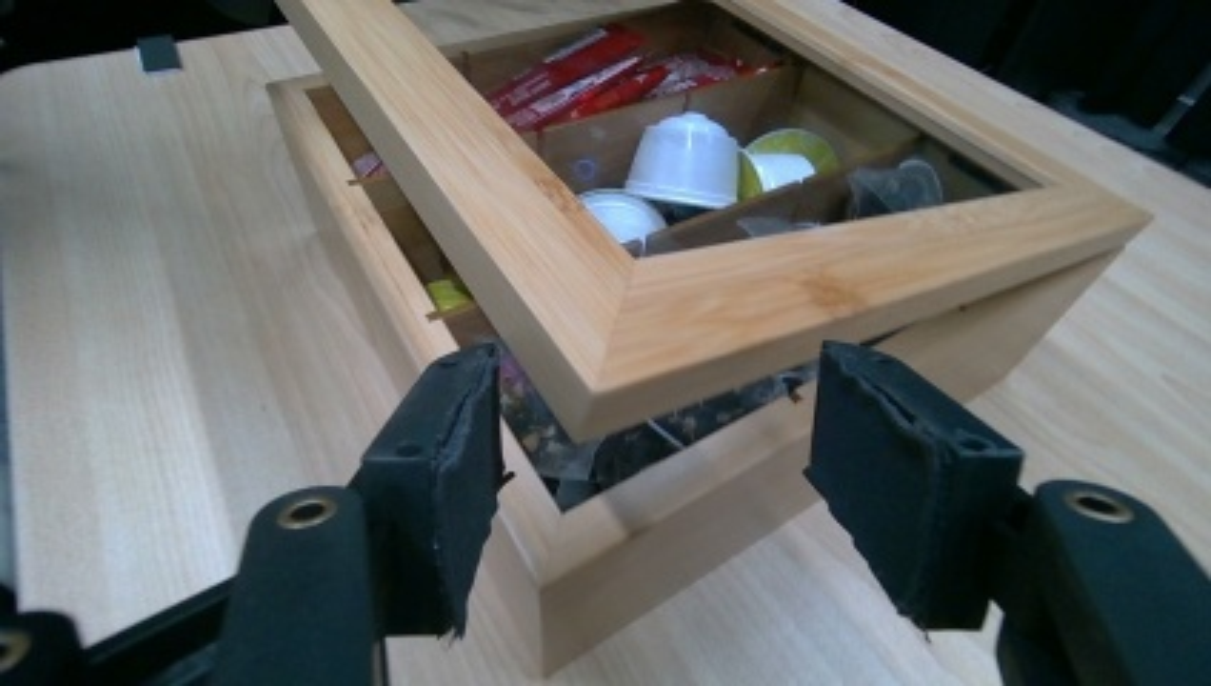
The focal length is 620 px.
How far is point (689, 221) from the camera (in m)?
0.20
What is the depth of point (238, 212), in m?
0.30
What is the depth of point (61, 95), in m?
0.36
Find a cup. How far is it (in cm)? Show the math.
Location: (686, 155)
Edges: (637, 151), (738, 165)
Span in the image = √((738 - 637)² + (165 - 151)²) = 102 px
Physical span ≈ 4.1 cm
Depth = focal length · physical span / span in the image = 620 · 4.1 / 102 = 24.9 cm
